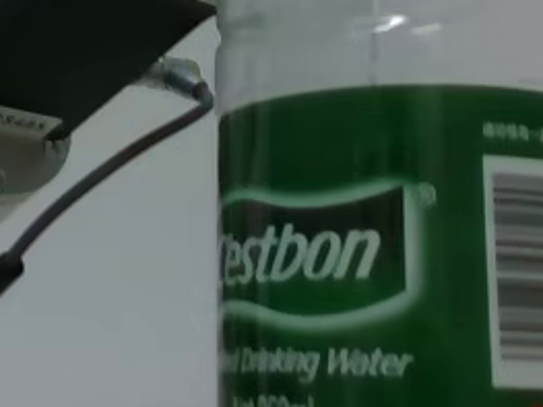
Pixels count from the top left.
Q: How much distance separates the camera from the spot at pixel (147, 155)? Round it.
A: Approximately 0.81 m
Q: Can you tell how far the spot at pixel (89, 290) is from the camera? Round it.
A: Approximately 0.80 m
Q: Can you tell how far the spot at pixel (139, 240) is from the camera? Round it.
A: Approximately 0.81 m
Q: Estimate the distance between the camera and the spot at pixel (62, 253). Round it.
A: Approximately 0.80 m
Q: depth from camera for the spot at pixel (197, 395)
Round it.
A: Approximately 0.84 m
Q: What depth does the camera see the spot at pixel (44, 346) at? Round it.
A: Approximately 0.80 m
Q: How much distance separates the camera from the spot at pixel (129, 403)? Round it.
A: Approximately 0.82 m
Q: How far does the spot at pixel (129, 403) sit from the spot at pixel (147, 155)? Round it.
A: Approximately 0.16 m
